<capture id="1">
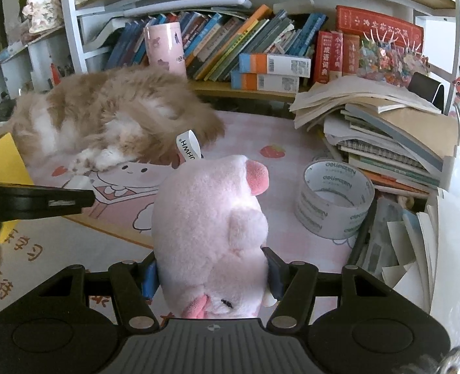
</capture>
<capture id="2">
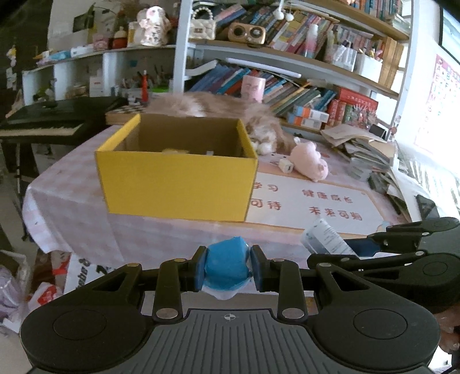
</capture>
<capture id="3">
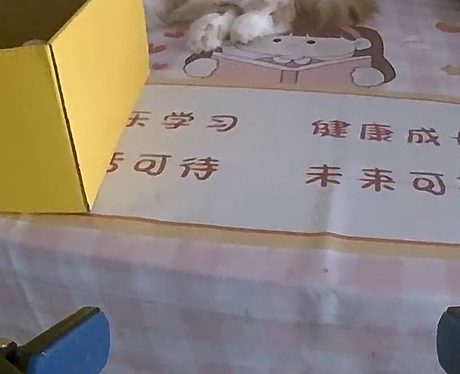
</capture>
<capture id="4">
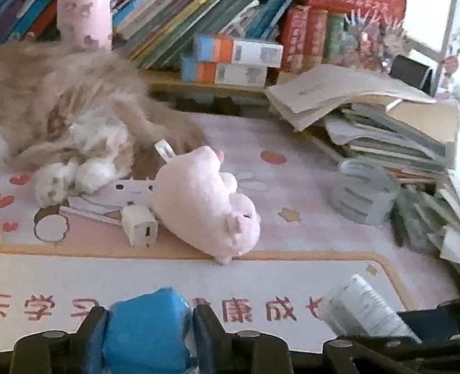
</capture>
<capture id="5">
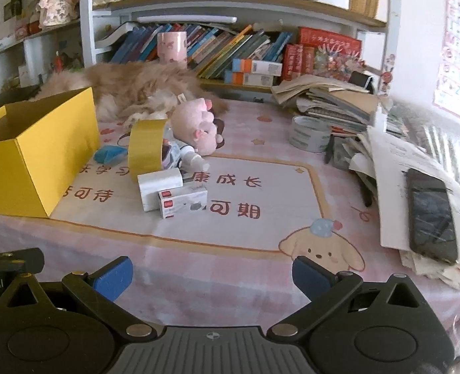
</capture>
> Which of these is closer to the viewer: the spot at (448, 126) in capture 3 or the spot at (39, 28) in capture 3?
the spot at (448, 126) in capture 3
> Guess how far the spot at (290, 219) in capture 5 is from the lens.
30cm
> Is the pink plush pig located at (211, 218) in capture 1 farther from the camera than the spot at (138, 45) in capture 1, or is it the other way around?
the spot at (138, 45) in capture 1
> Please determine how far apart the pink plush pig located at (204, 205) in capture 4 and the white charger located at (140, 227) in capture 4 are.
7cm
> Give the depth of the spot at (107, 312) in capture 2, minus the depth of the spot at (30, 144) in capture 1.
-30cm
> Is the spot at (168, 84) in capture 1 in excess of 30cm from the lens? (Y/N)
Y
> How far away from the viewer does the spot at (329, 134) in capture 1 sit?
31cm
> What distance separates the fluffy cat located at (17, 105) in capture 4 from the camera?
46cm
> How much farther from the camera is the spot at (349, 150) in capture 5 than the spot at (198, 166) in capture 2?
15cm
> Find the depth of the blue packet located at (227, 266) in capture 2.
13cm
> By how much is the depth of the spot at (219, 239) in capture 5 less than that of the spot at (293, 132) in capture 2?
59cm
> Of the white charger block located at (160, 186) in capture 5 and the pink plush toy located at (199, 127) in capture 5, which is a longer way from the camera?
the pink plush toy
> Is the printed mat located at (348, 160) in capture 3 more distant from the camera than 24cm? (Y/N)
Y
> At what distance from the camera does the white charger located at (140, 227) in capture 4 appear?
38cm
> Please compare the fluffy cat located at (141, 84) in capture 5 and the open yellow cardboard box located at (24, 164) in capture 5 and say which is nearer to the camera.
the open yellow cardboard box
